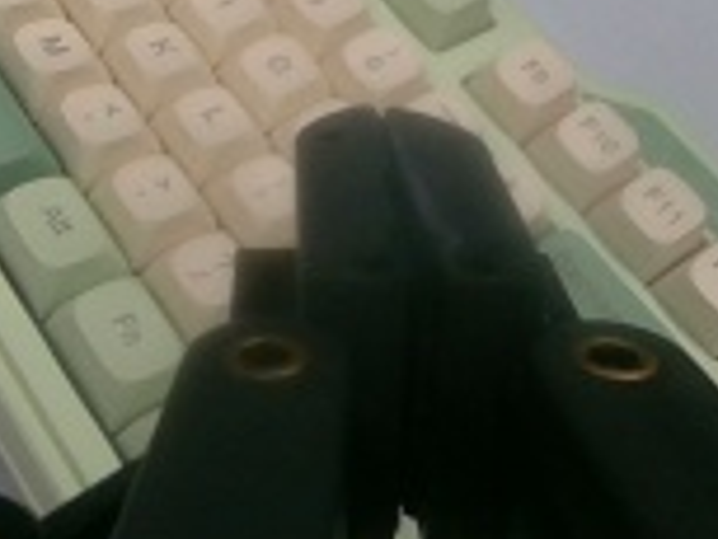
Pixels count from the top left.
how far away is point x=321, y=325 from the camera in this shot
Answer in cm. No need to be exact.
8 cm
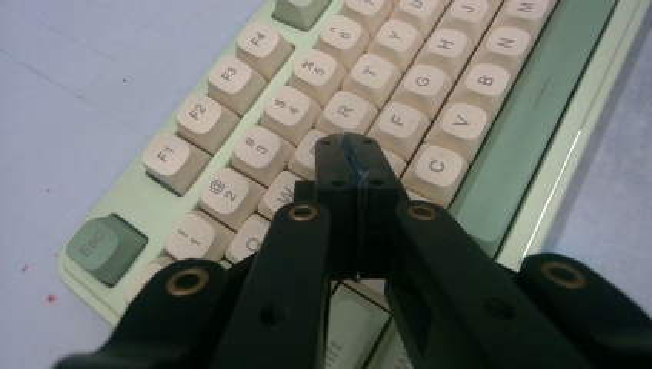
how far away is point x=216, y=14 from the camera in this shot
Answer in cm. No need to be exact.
20 cm
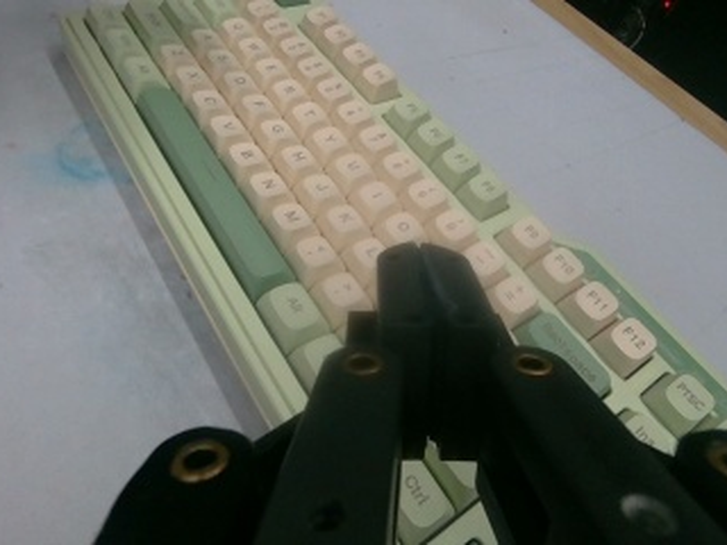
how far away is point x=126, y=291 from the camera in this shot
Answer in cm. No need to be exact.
19 cm
